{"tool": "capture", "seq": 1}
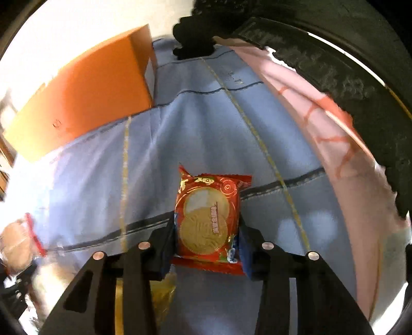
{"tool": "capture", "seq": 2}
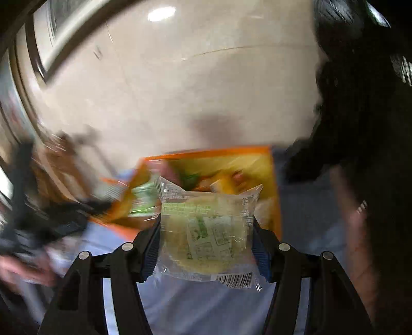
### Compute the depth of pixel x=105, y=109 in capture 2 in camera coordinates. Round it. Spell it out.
Thirty-three centimetres

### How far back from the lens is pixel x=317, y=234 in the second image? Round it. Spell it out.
Twenty-six centimetres

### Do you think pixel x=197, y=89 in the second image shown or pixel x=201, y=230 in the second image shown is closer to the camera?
Pixel x=201, y=230 in the second image shown

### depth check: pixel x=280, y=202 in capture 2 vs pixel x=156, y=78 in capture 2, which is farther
Pixel x=280, y=202 in capture 2

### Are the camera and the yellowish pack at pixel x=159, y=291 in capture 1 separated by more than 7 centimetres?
Yes

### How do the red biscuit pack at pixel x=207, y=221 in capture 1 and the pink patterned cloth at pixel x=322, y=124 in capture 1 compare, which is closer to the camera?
The red biscuit pack

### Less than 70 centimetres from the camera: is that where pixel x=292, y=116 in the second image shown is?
Yes

